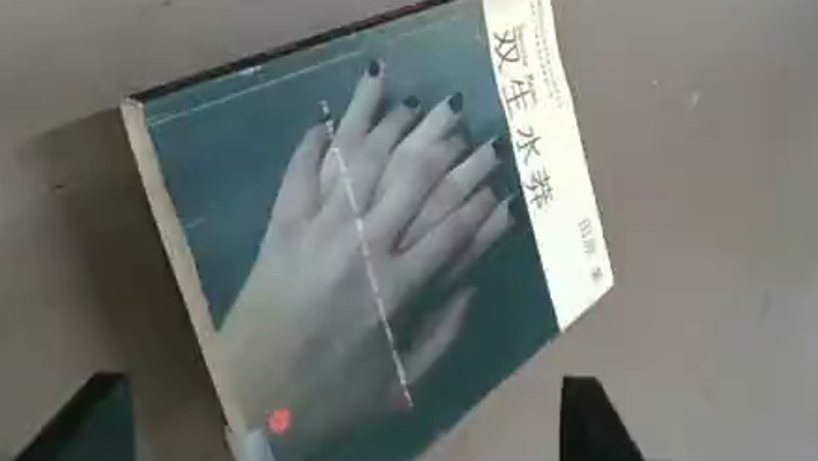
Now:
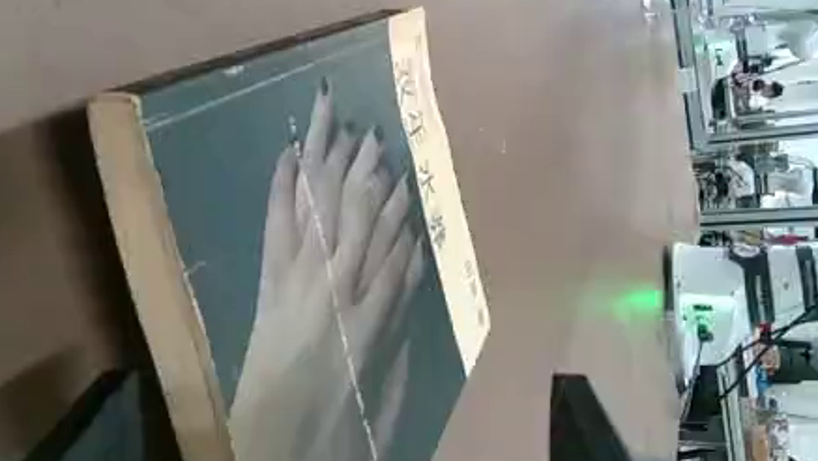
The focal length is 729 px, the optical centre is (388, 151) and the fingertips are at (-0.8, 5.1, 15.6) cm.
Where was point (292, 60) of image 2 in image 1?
[336, 50]
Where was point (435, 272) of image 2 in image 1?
[526, 230]
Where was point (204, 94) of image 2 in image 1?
[211, 94]
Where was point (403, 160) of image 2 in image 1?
[492, 125]
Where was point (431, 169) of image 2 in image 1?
[538, 132]
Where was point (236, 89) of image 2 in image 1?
[251, 85]
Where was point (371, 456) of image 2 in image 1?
[397, 380]
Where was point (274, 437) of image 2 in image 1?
[267, 353]
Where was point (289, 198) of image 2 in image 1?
[313, 168]
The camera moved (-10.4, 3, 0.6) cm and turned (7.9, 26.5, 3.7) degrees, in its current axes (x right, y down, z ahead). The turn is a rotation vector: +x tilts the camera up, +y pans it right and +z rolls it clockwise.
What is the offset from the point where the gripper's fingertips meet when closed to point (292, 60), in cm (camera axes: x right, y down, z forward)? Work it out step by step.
In image 1: (336, 50)
Lens distortion: small
With the camera's turn undone = (336, 50) rotated by (-7.9, -26.5, -3.7) degrees = (-45, 161)
Disparity in x = -45 - 292 = -337 px
Pixels from centre = -45 - 388 = -433 px
Depth = (focal length * move right - pixels from centre * move ahead) / disparity = (729 * (-10.4) - (-433) * 0.6) / (-337) = (-7581.6 - (-259.8)) / (-337) = -7321.8 / (-337) = 21.7 cm
Right of the camera = (x - centre x) * depth / focal length = (292 - 388) * 21.7 / 729 = -2.9 cm
Down from the camera = (y - centre y) * depth / focal length = (60 - 151) * 21.7 / 729 = -2.7 cm
Offset = (right, down, depth) - fingertips = (-2.9, -2.7, 21.7) - (-0.8, 5.1, 15.6) = (-2.1, -7.8, 6.1) cm
Between the fingers? no
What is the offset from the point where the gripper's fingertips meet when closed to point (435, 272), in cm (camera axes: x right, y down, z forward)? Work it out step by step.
In image 1: (526, 230)
Lens distortion: small
With the camera's turn undone = (526, 230) rotated by (-7.9, -26.5, -3.7) degrees = (189, 340)
Disparity in x = 189 - 435 = -246 px
Pixels from centre = 189 - 388 = -199 px
Depth = (focal length * move right - pixels from centre * move ahead) / disparity = (729 * (-10.4) - (-199) * 0.6) / (-246) = (-7581.6 - (-119.4)) / (-246) = -7462.2 / (-246) = 30.3 cm
Right of the camera = (x - centre x) * depth / focal length = (435 - 388) * 30.3 / 729 = 2.0 cm
Down from the camera = (y - centre y) * depth / focal length = (272 - 151) * 30.3 / 729 = 5.0 cm
Offset = (right, down, depth) - fingertips = (2.0, 5.0, 30.3) - (-0.8, 5.1, 15.6) = (2.8, -0.1, 14.7) cm
Between the fingers? no
